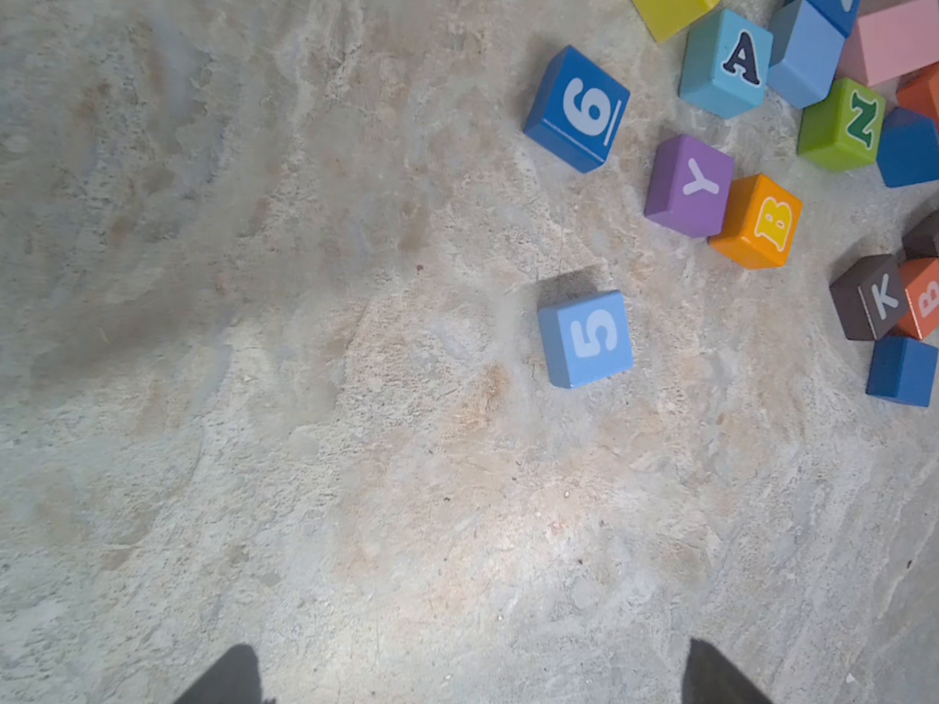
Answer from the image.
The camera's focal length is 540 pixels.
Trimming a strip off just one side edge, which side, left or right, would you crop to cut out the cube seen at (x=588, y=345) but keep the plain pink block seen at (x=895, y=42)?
left

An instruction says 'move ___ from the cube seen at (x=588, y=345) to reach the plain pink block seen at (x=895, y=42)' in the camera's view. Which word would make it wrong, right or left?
left

